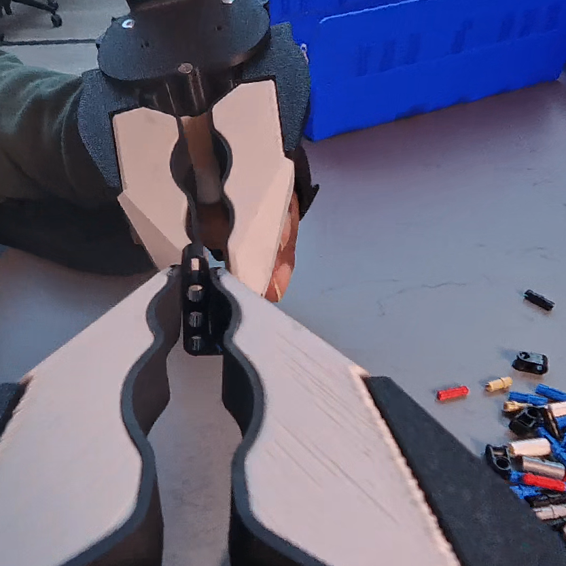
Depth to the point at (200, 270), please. 0.143 m.
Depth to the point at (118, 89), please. 0.222 m.
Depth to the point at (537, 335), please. 0.326 m.
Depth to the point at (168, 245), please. 0.180 m.
